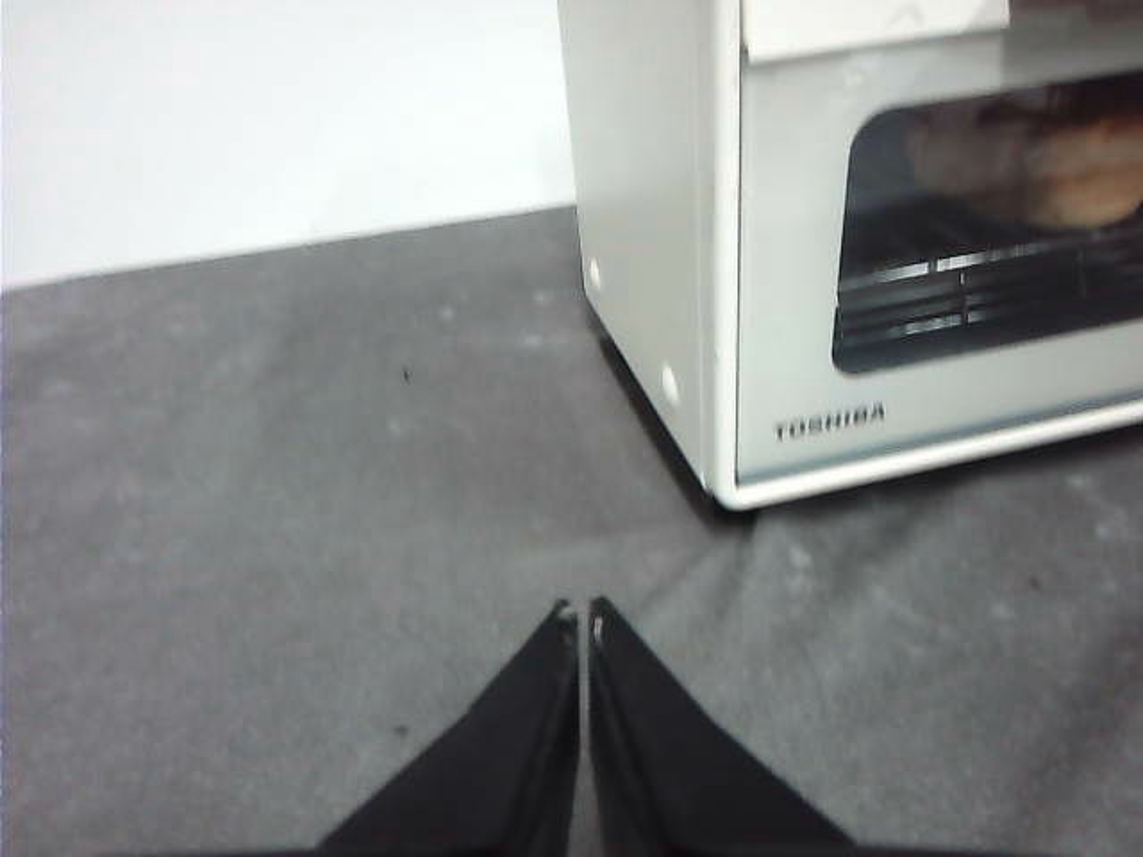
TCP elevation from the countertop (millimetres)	117
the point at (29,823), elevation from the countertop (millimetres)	0
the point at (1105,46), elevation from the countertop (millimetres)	165
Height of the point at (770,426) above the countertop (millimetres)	57
